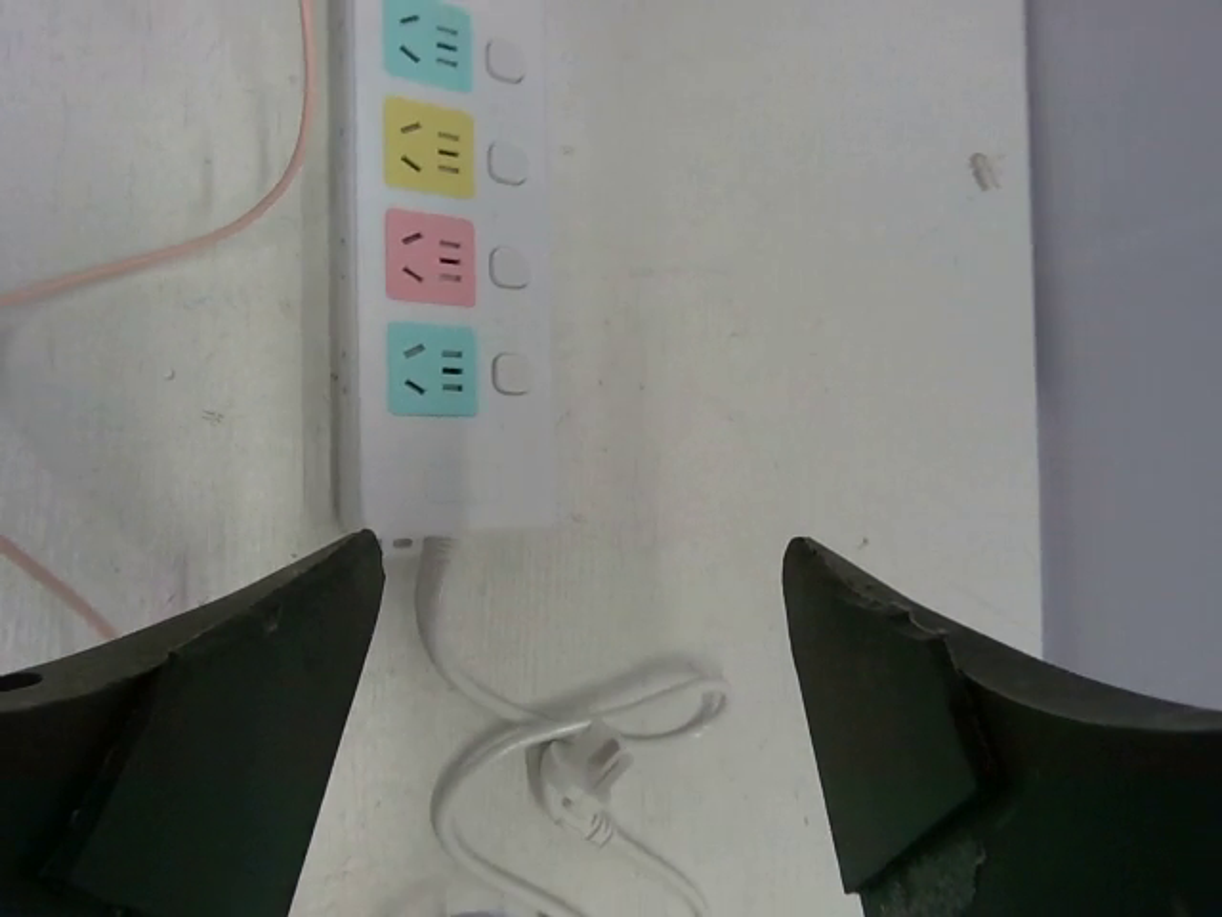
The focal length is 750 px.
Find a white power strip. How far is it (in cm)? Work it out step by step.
Position in the image: (443, 272)
Opposite edges: (336, 275), (548, 272)
Size in pixels = √((548 - 336)² + (275 - 272)²) = 212 px
True size ≈ 8.1 cm
Distance from the camera = focal length × true size / size in pixels = 750 × 8.1 / 212 = 28.7 cm
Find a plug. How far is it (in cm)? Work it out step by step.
Position in the image: (583, 765)
Opposite edges: (569, 830), (595, 723)
Size in pixels = √((595 - 569)² + (830 - 723)²) = 110 px
True size ≈ 4.5 cm
Distance from the camera = focal length × true size / size in pixels = 750 × 4.5 / 110 = 30.7 cm
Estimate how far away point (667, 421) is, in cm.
36.2
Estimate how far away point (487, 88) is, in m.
0.291
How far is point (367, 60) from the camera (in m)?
0.270
